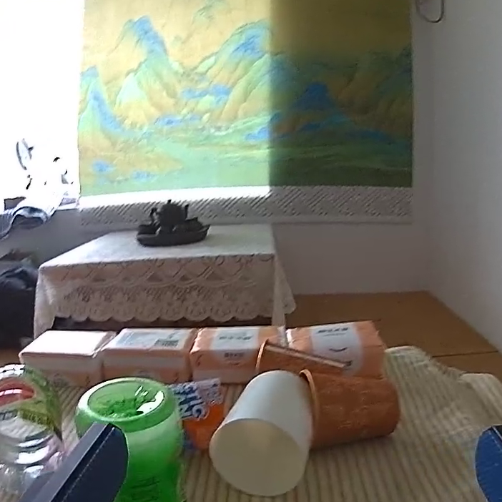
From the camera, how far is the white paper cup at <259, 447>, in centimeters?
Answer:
31.5 centimeters
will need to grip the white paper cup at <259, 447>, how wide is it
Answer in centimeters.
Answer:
6.8 centimeters
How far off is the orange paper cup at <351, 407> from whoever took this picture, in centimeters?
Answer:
37.3 centimeters
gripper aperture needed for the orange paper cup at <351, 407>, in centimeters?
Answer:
5.8 centimeters
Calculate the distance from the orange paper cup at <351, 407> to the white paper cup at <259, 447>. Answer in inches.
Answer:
3.8 inches
